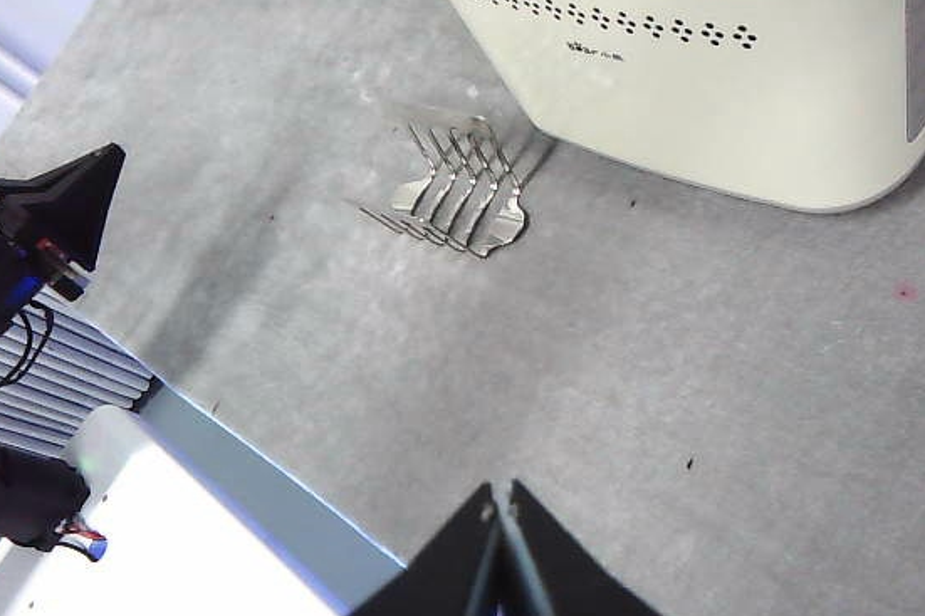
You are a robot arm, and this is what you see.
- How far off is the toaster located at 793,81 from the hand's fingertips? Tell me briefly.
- I estimate 25.7 cm.
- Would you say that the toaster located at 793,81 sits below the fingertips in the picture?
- No.
